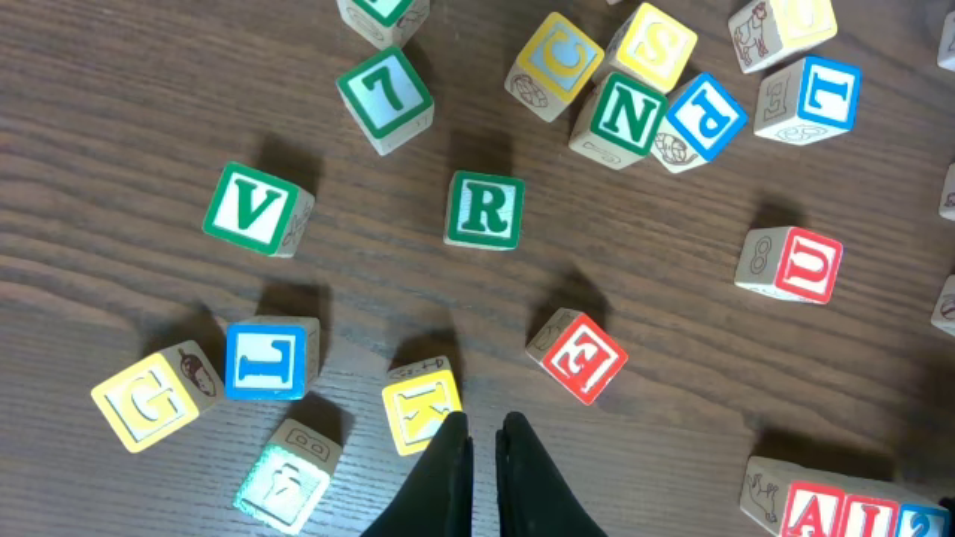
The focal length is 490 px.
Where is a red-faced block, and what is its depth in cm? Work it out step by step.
Pixel: (575, 351)
Endpoints: (556, 378), (599, 328)
Apparent span = sqrt((599 - 556)^2 + (378 - 328)^2) = 66 px
True span ≈ 2.8 cm
Distance = focal length * true span / apparent span = 490 * 2.8 / 66 = 20.8 cm
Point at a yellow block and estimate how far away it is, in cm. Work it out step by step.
Pixel: (141, 397)
Endpoints: (111, 423), (180, 381)
Apparent span = sqrt((180 - 111)^2 + (423 - 381)^2) = 81 px
True span ≈ 3.0 cm
Distance = focal length * true span / apparent span = 490 * 3.0 / 81 = 18.1 cm
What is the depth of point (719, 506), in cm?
25.1
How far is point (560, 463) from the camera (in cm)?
24.0
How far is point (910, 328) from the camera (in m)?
0.265
